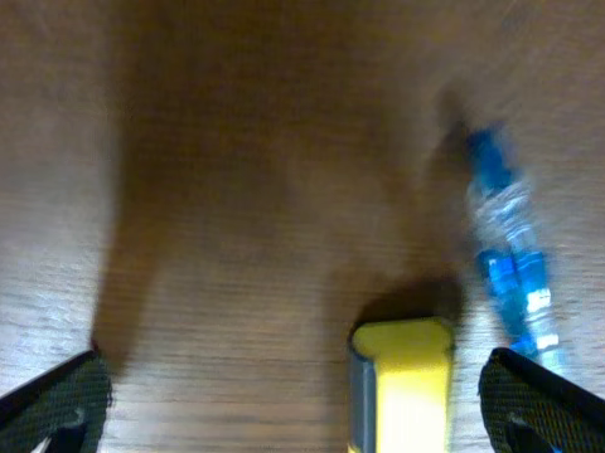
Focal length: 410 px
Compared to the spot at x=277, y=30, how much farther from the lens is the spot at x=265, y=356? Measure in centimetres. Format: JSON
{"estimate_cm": 3}

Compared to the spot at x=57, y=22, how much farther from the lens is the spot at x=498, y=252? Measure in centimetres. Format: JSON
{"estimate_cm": 2}

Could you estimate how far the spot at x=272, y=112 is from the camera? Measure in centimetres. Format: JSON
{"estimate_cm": 8}

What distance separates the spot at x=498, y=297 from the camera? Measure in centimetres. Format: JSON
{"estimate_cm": 10}

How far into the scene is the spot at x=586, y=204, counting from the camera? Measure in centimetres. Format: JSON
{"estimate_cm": 9}

